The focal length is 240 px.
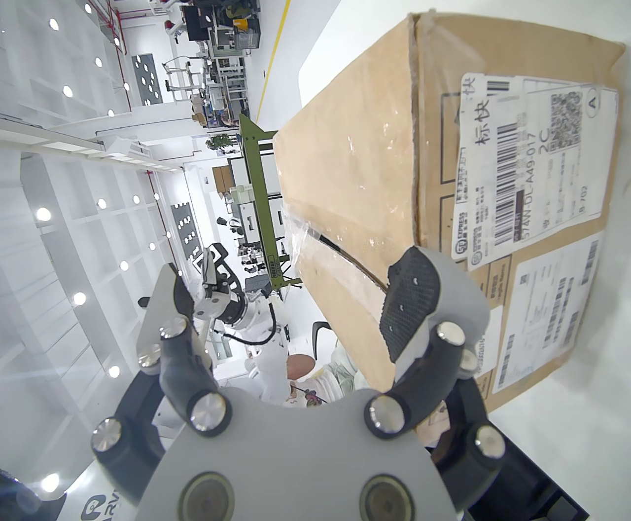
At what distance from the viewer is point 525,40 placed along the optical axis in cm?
7.7

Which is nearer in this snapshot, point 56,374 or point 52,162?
point 56,374

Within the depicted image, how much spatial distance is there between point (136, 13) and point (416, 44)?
824.6cm

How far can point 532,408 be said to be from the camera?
0.22 metres

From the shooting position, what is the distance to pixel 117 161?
17.901 feet

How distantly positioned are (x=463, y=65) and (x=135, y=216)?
23.399 ft

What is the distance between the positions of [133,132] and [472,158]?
666.0 cm

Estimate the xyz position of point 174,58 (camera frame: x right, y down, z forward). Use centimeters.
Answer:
(-296.2, -441.8, 511.3)

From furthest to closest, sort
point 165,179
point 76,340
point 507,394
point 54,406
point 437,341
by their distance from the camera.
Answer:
1. point 165,179
2. point 76,340
3. point 54,406
4. point 507,394
5. point 437,341

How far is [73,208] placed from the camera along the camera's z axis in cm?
418.2

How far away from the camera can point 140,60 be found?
530.5 centimetres

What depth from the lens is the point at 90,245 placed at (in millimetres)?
4356

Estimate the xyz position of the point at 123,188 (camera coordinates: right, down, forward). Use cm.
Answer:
(-440.5, -153.6, 559.7)

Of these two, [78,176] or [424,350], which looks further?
[78,176]

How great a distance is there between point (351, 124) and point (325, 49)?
1.547ft

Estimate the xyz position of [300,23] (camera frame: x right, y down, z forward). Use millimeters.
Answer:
(-34, -2139, 2082)

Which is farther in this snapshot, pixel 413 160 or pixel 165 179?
pixel 165 179

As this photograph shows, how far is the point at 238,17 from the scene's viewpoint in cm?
334.7

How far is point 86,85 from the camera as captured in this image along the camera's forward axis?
440.0cm

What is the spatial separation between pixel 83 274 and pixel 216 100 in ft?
14.31

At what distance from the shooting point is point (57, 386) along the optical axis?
3.36m

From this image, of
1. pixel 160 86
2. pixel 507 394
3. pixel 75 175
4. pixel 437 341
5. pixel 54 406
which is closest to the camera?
pixel 437 341

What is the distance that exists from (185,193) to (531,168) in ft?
24.41
